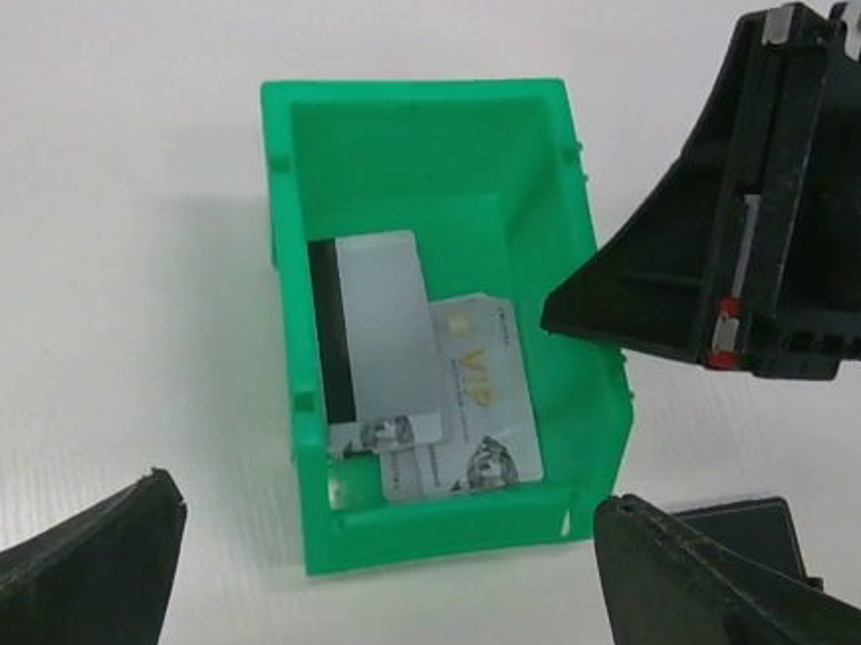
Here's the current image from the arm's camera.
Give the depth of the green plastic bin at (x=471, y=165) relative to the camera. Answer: 34.1cm, roughly.
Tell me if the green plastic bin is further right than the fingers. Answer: Yes.
